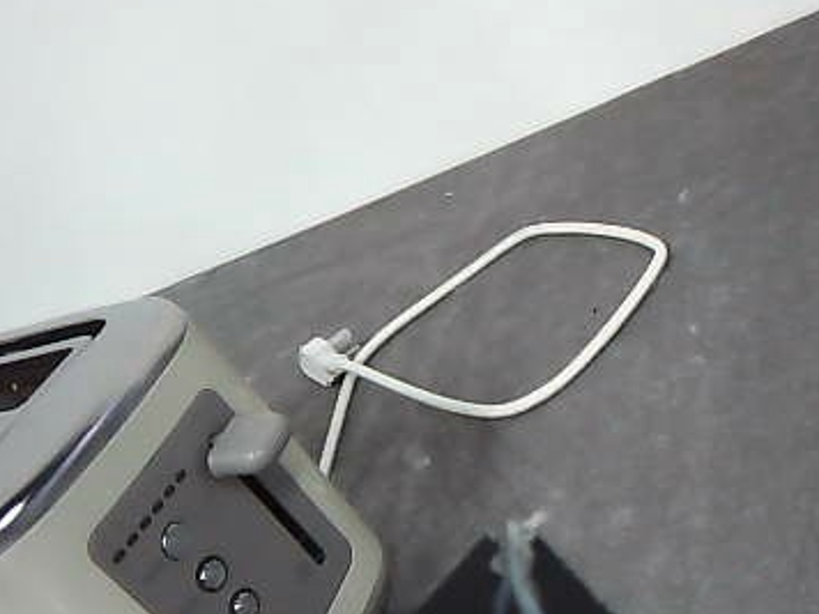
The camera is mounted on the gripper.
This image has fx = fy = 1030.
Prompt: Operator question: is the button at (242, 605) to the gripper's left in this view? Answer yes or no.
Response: yes

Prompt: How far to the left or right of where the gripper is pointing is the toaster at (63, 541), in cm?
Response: left 15.7 cm

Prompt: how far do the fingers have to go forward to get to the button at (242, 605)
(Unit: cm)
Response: 22.8 cm

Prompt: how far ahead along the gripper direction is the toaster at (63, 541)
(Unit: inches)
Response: 7.5 in

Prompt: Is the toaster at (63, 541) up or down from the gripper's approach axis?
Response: down

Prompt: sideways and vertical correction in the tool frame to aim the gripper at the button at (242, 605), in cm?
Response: left 11.1 cm; down 16.6 cm

